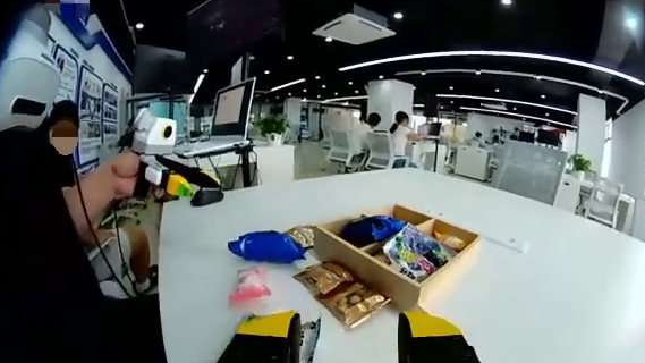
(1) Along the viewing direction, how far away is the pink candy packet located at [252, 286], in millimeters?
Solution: 255 millimeters.
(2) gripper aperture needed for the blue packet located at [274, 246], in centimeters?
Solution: 4 centimeters.
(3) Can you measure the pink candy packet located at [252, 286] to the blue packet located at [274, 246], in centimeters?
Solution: 8 centimeters.
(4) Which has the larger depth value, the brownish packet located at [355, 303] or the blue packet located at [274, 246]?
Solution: The blue packet.
